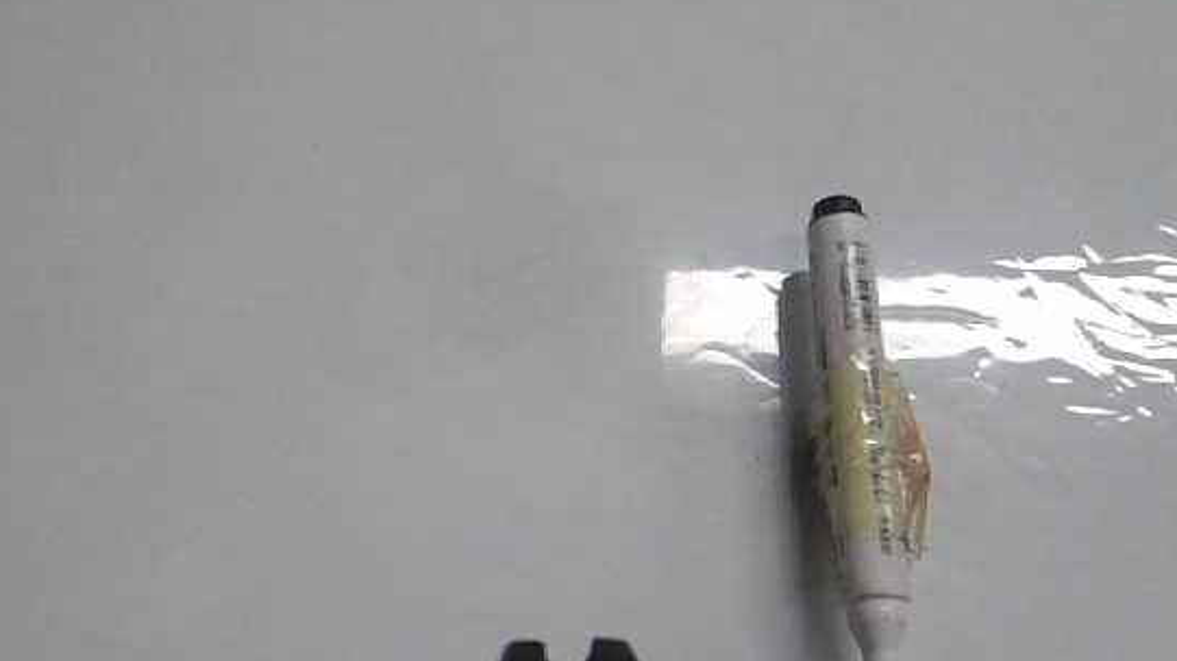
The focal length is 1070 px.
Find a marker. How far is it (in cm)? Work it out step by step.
Location: (864, 433)
Endpoints: (813, 213), (906, 625)
Apparent size = √((906 − 813)² + (625 − 213)²) = 422 px
Real size ≈ 10.7 cm
Distance = focal length × real size ÷ apparent size = 1070 × 10.7 ÷ 422 = 27.1 cm
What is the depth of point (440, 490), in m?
0.27
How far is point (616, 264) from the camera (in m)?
0.30
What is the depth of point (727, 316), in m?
0.29
